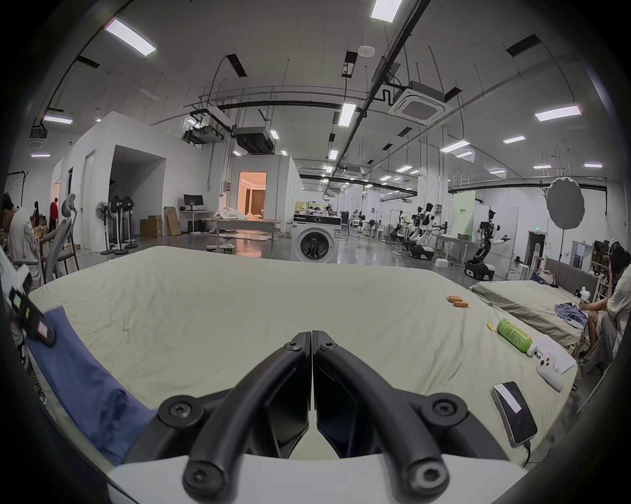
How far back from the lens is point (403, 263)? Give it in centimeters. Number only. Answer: 401.6
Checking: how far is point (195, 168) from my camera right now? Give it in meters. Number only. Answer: 5.302
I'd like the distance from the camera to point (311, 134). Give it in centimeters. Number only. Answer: 786.6
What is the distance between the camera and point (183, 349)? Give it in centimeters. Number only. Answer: 29.7
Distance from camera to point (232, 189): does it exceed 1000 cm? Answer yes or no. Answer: No
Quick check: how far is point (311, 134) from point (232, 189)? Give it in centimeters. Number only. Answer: 462.9
